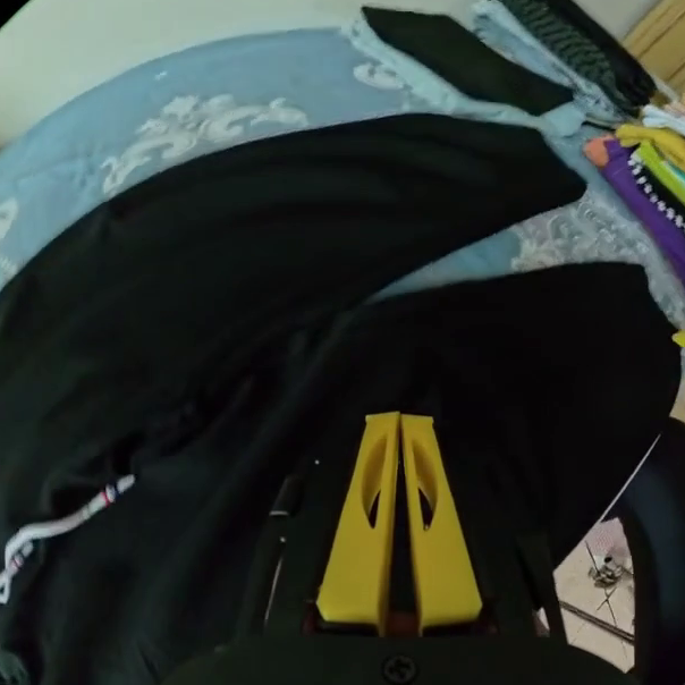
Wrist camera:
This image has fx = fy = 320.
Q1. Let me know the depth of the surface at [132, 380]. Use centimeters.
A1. About 23.2 centimeters.

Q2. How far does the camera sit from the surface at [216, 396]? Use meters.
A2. About 0.235 meters.

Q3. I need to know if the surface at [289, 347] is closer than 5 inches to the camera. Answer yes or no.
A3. No.

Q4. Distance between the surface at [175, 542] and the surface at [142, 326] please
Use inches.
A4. About 6.8 inches.

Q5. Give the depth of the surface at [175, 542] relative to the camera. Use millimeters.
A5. About 182 millimeters.

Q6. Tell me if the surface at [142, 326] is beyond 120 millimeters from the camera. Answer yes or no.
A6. Yes.

